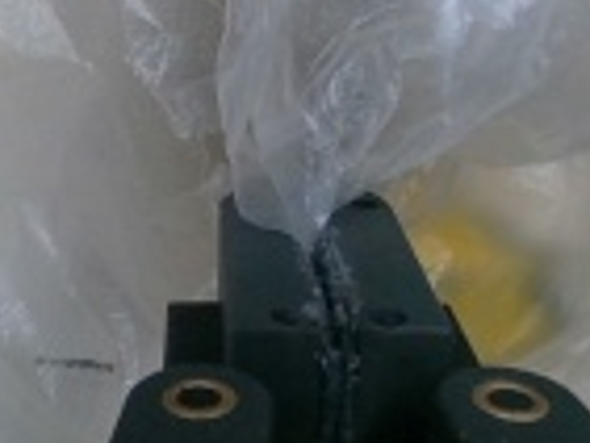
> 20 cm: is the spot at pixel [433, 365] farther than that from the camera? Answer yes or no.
No.
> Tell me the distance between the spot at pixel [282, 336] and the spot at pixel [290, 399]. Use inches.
0.2 in.
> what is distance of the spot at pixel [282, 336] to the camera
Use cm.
8.0 cm.
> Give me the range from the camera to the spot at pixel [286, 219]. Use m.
0.105 m.
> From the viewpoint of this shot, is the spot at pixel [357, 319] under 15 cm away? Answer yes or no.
Yes.
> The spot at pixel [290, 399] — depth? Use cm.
8.1 cm.
